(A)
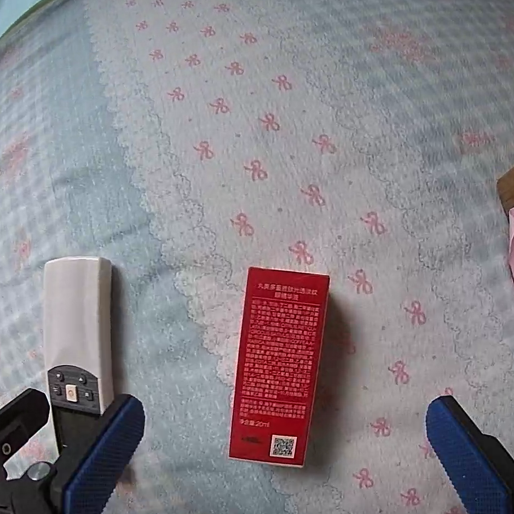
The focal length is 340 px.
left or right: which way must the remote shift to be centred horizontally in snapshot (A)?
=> Right.
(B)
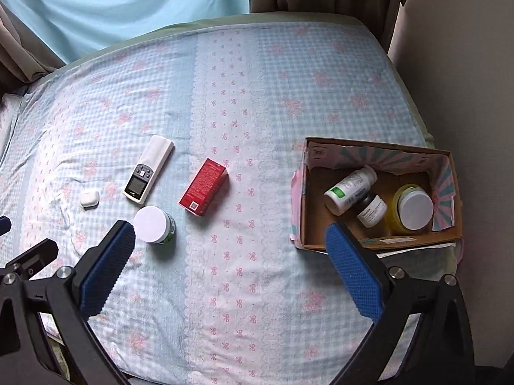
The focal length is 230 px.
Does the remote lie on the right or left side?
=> Left.
